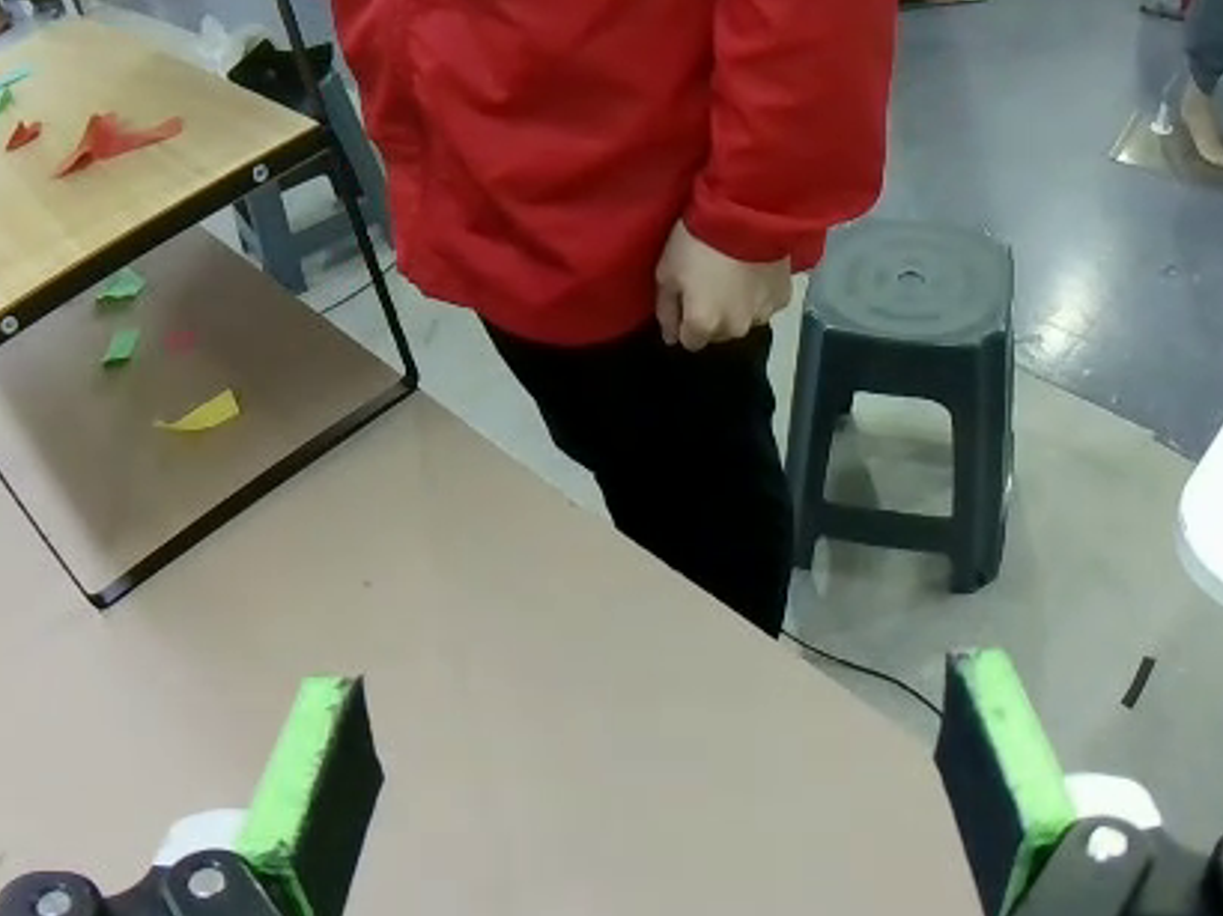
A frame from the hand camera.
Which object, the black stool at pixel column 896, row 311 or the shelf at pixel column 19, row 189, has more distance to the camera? That would be the black stool.
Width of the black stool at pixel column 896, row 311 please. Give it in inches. Best guess: 10.9 inches.
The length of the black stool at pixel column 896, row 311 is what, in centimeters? 44.1 centimeters end to end.
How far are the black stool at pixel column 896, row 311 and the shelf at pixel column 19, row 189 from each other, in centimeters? Around 102.7 centimeters, point to point.
